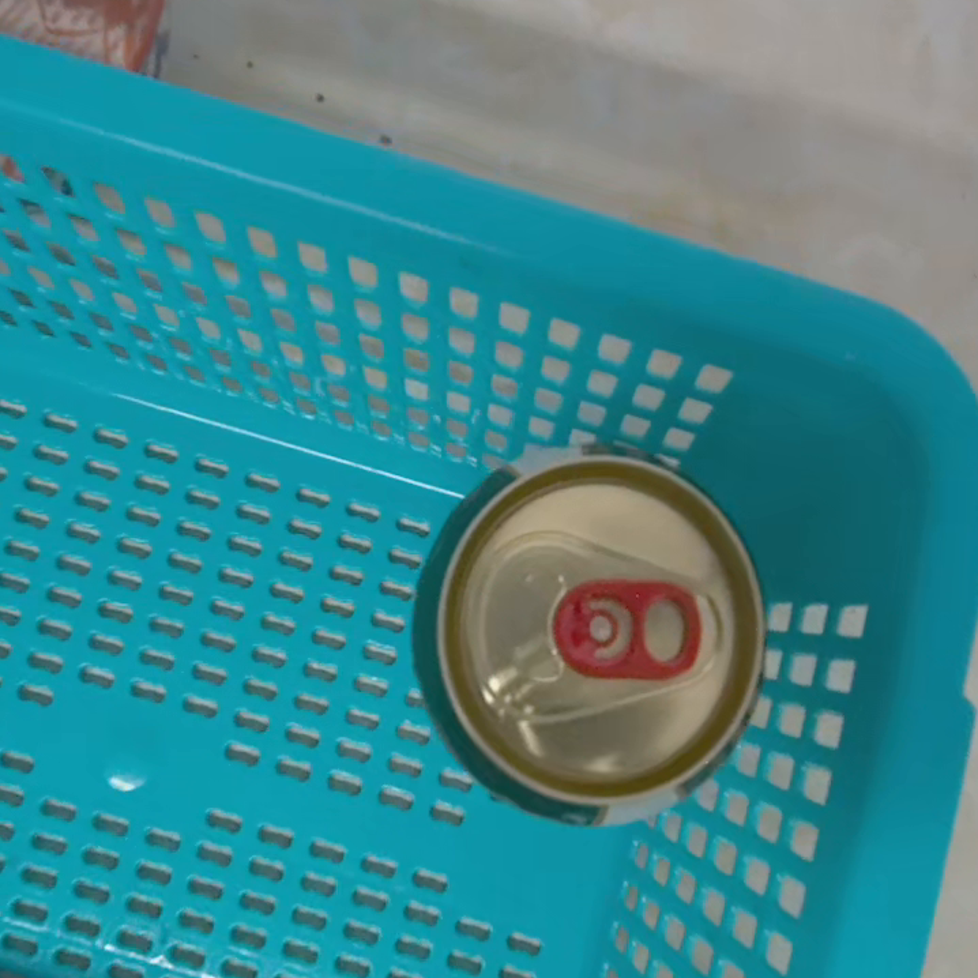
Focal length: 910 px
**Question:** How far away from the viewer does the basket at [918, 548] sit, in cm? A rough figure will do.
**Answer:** 17 centimetres

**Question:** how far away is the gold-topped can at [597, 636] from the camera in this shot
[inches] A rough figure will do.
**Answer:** 6 inches

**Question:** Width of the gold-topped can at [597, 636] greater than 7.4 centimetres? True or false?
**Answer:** false

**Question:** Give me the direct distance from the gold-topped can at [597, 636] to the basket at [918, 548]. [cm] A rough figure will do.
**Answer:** 7 centimetres

